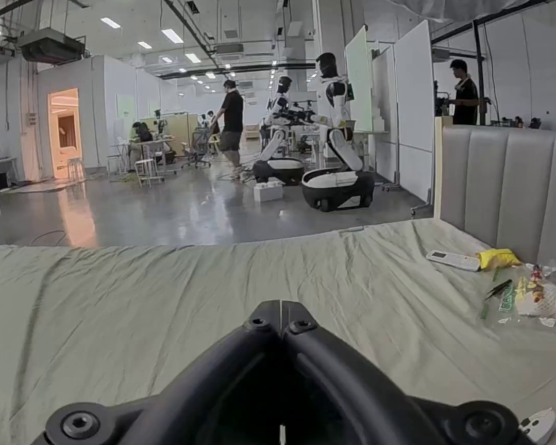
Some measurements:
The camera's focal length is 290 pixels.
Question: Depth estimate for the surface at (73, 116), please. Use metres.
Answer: approx. 5.79 m

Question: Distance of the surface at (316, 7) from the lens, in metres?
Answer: approx. 4.99 m

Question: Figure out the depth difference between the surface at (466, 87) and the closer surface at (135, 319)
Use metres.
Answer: approx. 2.51 m

